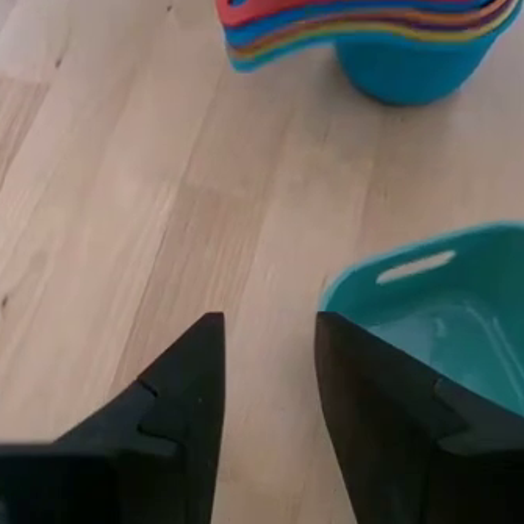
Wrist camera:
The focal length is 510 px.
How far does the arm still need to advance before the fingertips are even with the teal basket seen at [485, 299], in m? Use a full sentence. Ignoring sideways offset, the teal basket seen at [485, 299] is ahead of the fingertips along the gripper's axis by 0.109 m.
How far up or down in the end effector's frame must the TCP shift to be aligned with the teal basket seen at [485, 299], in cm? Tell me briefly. Go 4.2 cm down.
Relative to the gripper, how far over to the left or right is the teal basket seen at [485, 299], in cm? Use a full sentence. The left/right displacement of the teal basket seen at [485, 299] relative to the tool tip is 10.3 cm right.
